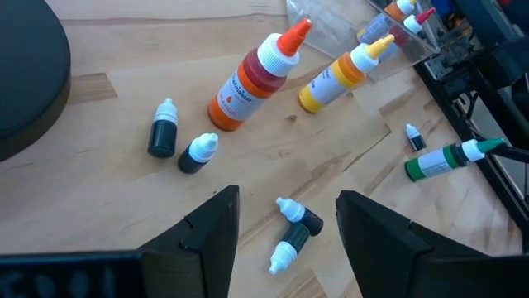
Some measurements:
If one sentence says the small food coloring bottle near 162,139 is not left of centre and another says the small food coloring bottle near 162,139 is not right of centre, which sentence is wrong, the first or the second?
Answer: the first
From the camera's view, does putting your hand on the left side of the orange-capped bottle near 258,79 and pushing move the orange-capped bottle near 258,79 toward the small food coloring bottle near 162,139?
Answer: no
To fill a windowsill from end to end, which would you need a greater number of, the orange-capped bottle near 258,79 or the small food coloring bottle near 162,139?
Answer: the small food coloring bottle
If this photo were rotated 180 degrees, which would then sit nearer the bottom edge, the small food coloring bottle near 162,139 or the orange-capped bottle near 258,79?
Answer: the orange-capped bottle
